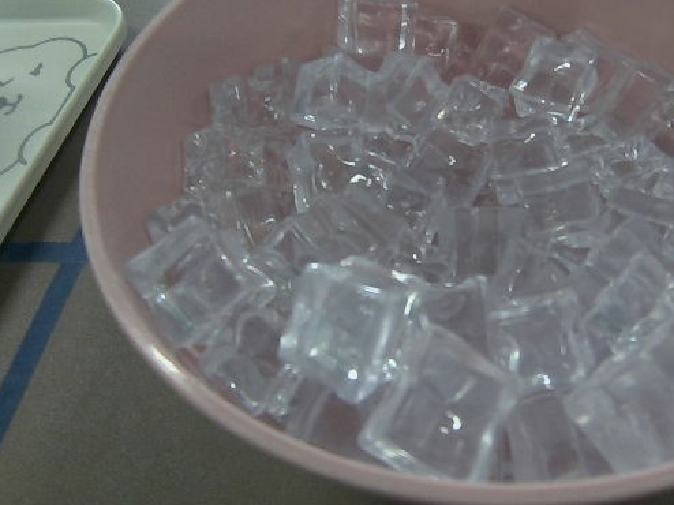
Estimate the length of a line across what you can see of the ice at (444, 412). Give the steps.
True size ≈ 2.4 cm
Edge pixels: (391, 383), (496, 440)
Size in pixels = √((496 - 391)² + (440 - 383)²) = 119 px
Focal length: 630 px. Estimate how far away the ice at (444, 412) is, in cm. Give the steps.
Depth = focal length × true size / size in pixels = 630 × 2.4 / 119 = 12.7 cm
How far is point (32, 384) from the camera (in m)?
0.219
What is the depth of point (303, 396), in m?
0.135
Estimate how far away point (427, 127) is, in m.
0.222
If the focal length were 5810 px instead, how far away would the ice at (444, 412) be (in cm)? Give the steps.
Depth = focal length × true size / size in pixels = 5810 × 2.4 / 119 = 117.2 cm
